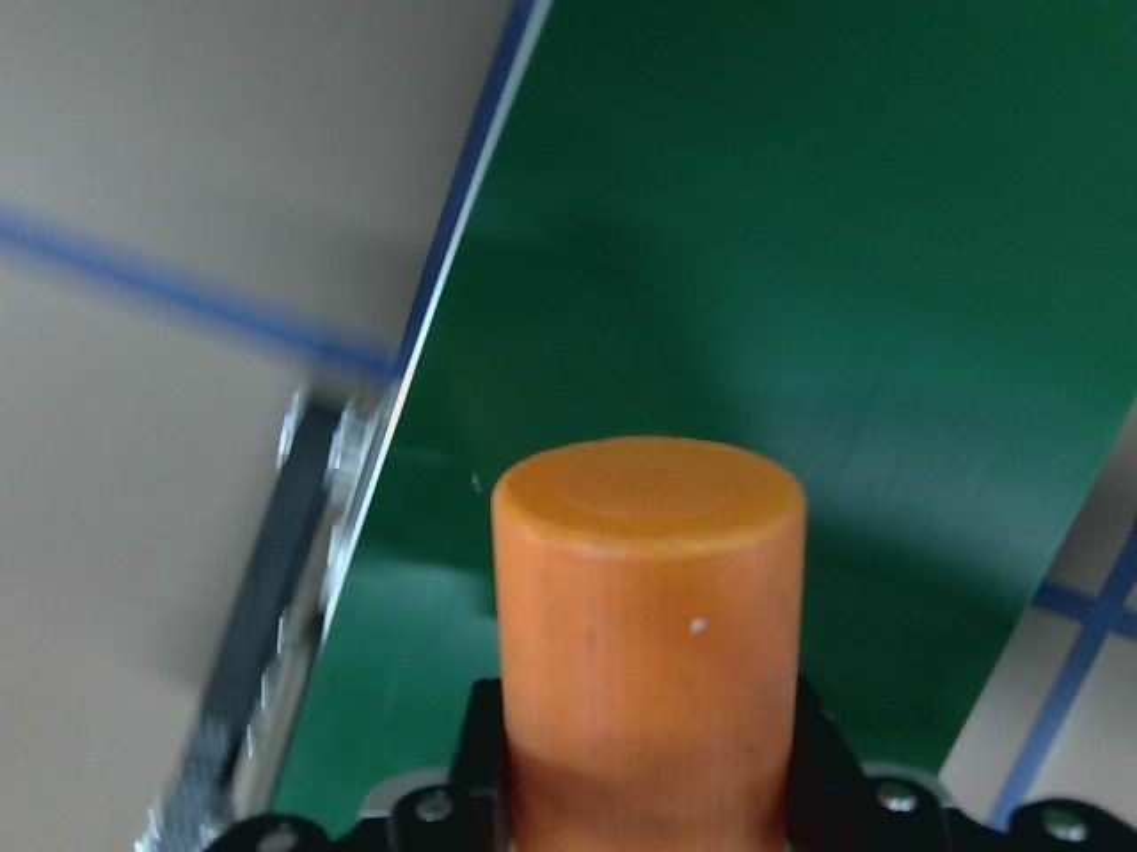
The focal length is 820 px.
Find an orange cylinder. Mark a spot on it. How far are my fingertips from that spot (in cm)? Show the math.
Where the fingertips would meet: pixel (637, 724), depth ≈ 16.0 cm
Orange cylinder: pixel (649, 551), depth ≈ 10.6 cm
Forward = object depth − fingertip depth = 10.6 − 16.0 = -5.4 cm
Right of the fingertips ≈ -0.3 cm
Down from the fingertips ≈ -4.2 cm
Straight-line distance = √(forward² + right² + down²) = √((-5.4)² + (-0.3)² + (-4.2)²) = 6.8 cm
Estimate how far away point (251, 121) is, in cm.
23.2
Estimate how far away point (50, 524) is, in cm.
25.6
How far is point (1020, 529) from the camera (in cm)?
18.3
